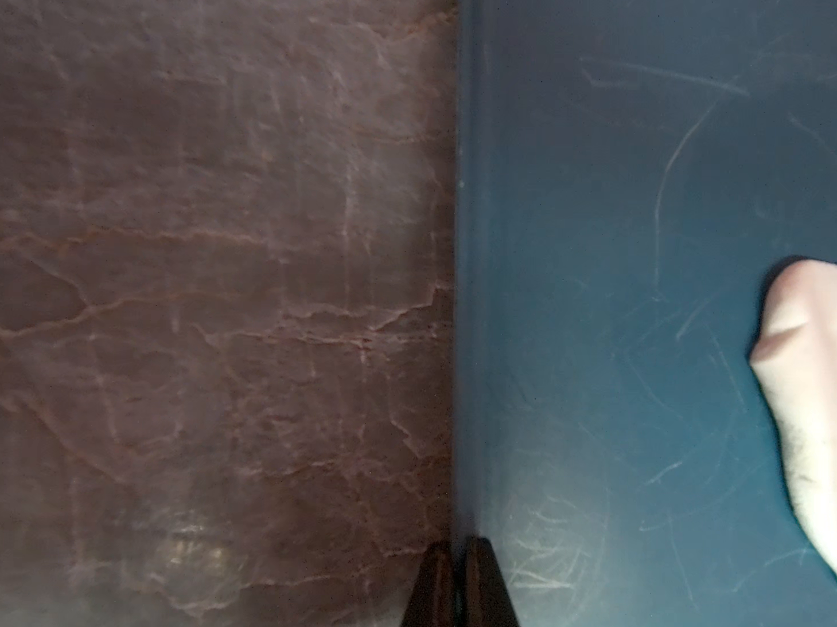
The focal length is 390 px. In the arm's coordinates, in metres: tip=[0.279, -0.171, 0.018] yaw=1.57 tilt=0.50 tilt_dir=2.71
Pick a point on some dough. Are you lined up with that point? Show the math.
Dough: at (818, 416)
Spot straight below the gripper: (456, 550)
Error right in the picture ≈ 0.101 m
Error up in the picture ≈ 0.030 m
Picture right, in the arm's axes = (cos(yaw), sin(yaw)) = (cos(1.57), sin(1.57)) = (0.001, 1.000)
Picture up, in the arm's axes = (-sin(yaw), cos(yaw)) = (-1.000, 0.001)
Move = error right × picture right + error up × picture up = 0.101 × (0.001, 1.000) + 0.030 × (-1.000, 0.001) = (-0.030, 0.101) m
Target = tip + move = (0.279, -0.171) + (-0.030, 0.101) = (0.249, -0.070) m
Distance to move = √((-0.030)² + 0.101²) = 0.105 m
Lined up (within 0.02 m)? 0.105 ≥ 0.02, so no
